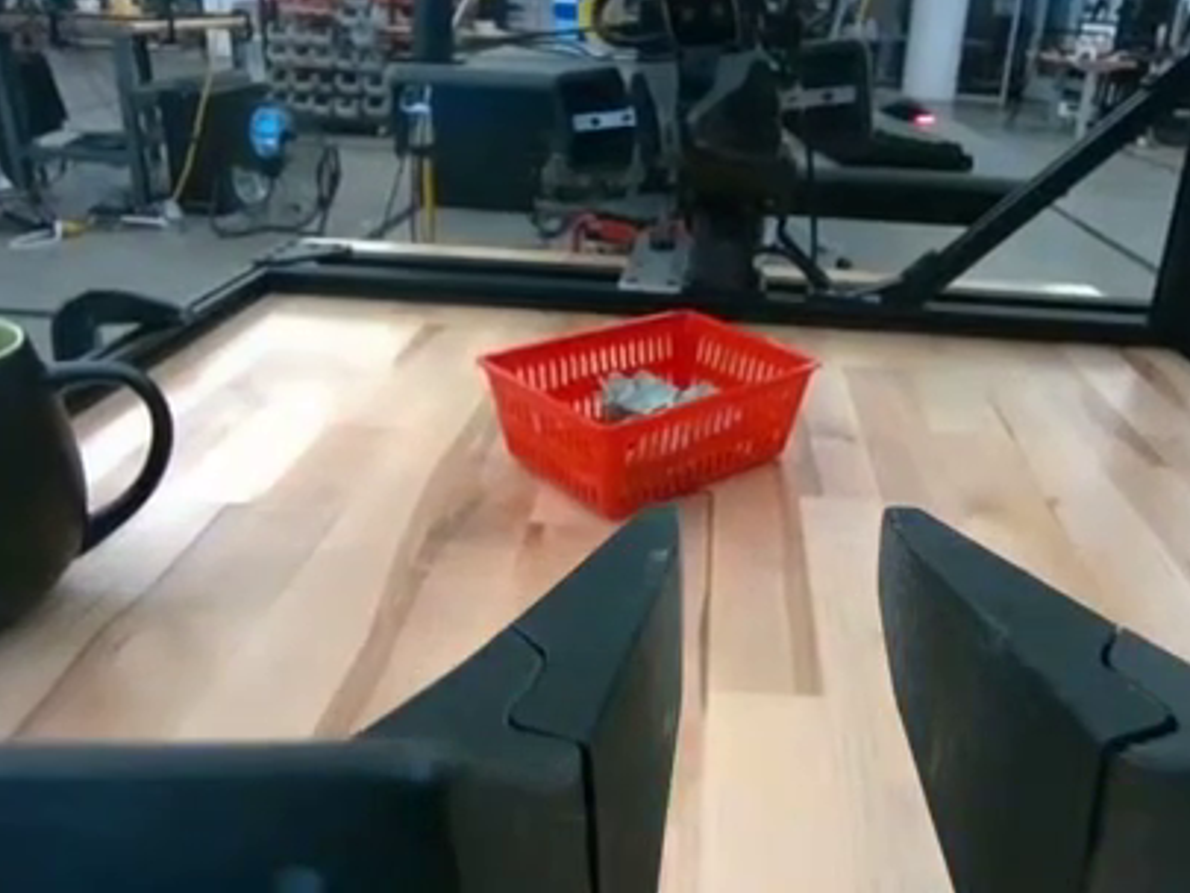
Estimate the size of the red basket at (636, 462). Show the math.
Actual span ≈ 15.6 cm
Edges: (509, 447), (812, 372)
Span in pixels = √((812 − 509)² + (447 − 372)²) = 312 px
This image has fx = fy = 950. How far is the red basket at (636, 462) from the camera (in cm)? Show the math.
Depth = focal length × actual span / span in pixels = 950 × 15.6 / 312 = 47.5 cm
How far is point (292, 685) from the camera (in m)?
0.331
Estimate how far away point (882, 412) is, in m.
0.551
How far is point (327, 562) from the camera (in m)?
0.396
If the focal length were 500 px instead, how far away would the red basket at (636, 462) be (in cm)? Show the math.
Depth = focal length × actual span / span in pixels = 500 × 15.6 / 312 = 25.0 cm
